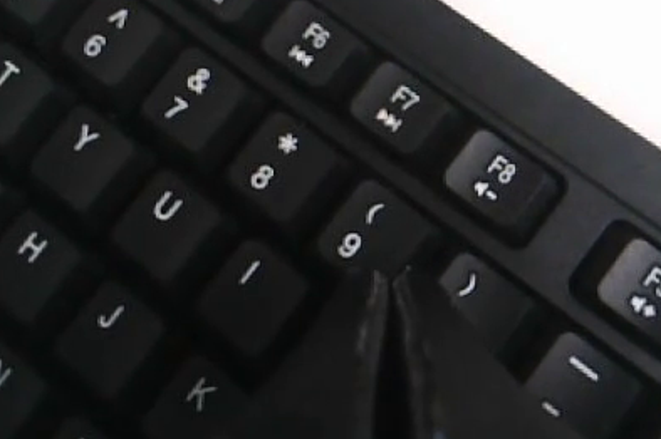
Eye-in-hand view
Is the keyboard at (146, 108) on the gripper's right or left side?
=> left
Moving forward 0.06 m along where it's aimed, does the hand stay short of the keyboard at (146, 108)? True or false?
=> False
